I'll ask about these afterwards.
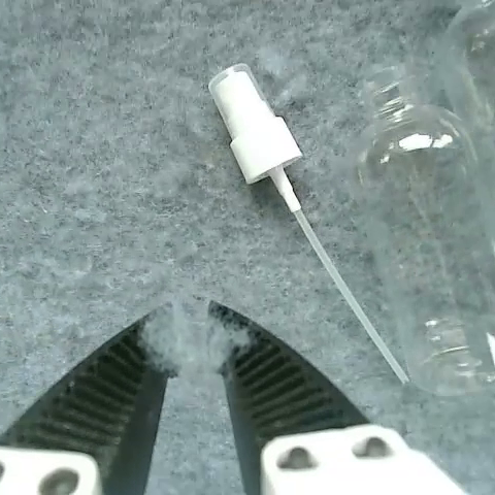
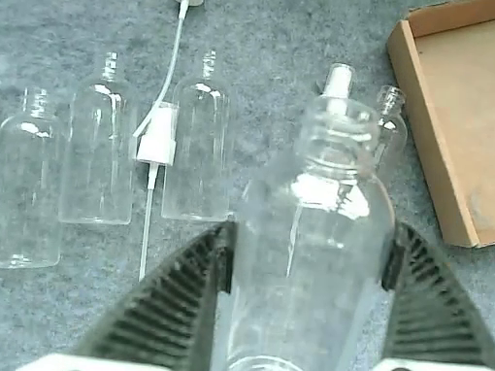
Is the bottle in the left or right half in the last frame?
Left.
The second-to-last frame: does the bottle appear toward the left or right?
Right.
